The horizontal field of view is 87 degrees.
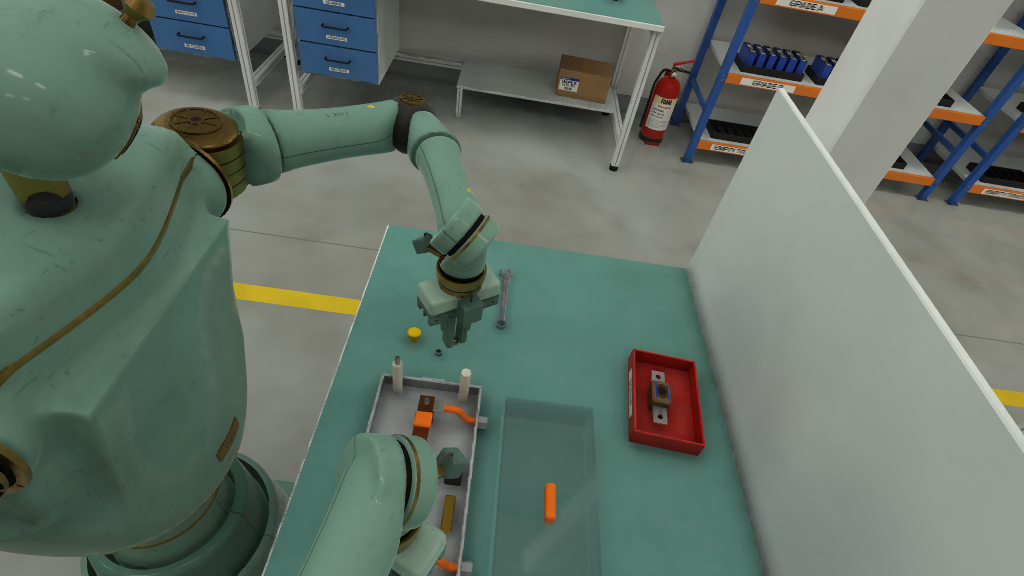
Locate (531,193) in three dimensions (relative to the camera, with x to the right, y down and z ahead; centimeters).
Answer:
(10.1, -48.8, 279.5)

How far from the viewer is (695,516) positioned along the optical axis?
838mm

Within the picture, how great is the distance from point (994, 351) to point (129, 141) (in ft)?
10.54

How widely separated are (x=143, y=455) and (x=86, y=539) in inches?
3.52

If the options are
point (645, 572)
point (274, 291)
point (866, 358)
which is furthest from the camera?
point (274, 291)

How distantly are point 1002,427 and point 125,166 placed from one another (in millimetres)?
842

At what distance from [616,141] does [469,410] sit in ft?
7.92

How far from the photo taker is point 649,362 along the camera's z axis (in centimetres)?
103.5

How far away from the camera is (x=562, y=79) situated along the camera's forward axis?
3135 millimetres

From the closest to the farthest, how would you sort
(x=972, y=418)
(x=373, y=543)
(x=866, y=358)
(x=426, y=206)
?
(x=373, y=543) < (x=972, y=418) < (x=866, y=358) < (x=426, y=206)

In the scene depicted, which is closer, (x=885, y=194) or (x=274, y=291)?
(x=274, y=291)

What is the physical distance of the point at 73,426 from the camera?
46.2cm

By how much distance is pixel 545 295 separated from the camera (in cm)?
113.5

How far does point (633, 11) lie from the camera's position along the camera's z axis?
258.2cm

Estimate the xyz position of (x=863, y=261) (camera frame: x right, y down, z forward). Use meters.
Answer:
(0.443, -0.033, 0.682)

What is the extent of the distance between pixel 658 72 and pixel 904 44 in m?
2.54

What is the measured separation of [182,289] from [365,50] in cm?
245.7

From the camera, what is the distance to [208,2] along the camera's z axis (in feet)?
8.43

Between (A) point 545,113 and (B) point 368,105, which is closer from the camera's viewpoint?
(B) point 368,105

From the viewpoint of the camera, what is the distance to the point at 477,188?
275.8 cm

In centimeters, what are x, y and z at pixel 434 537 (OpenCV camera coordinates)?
(-7.4, 23.8, 51.7)

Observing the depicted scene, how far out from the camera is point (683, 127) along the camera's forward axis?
358.4 centimetres
